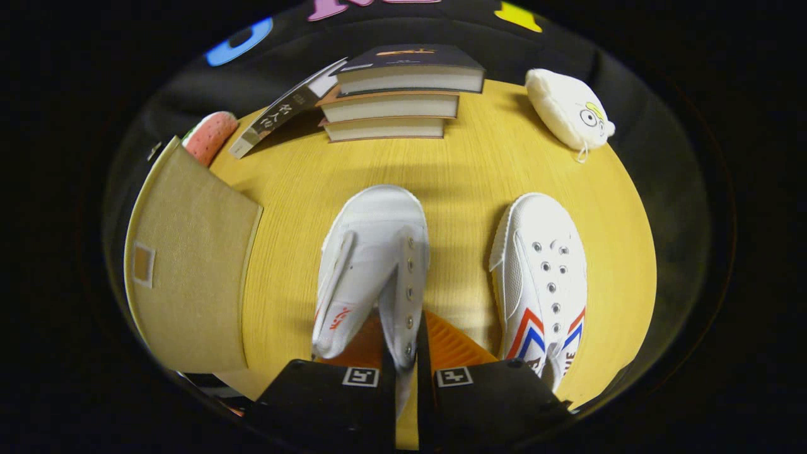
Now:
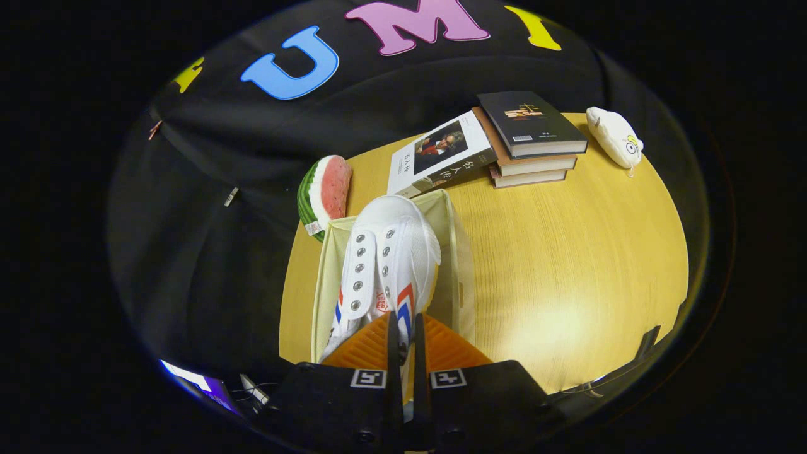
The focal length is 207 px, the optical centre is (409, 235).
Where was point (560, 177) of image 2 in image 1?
[434, 133]
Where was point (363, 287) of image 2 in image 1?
moved
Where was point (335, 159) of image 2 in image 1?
[218, 115]
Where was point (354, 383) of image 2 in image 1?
on the gripper
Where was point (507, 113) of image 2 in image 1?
[380, 53]
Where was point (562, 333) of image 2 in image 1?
hidden
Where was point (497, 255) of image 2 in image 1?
[283, 232]
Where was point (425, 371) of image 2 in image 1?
on the gripper
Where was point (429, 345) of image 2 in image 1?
on the gripper
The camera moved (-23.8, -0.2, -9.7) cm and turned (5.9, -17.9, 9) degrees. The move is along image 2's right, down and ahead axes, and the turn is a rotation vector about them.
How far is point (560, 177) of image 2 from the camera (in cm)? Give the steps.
Same point in image 1: (434, 133)
Lens distortion: too large to triangulate
Estimated depth ≈ 34.0 cm
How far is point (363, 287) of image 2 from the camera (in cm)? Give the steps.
Same point in image 1: it moved, so can't triangulate
Estimated depth ≈ 15.2 cm
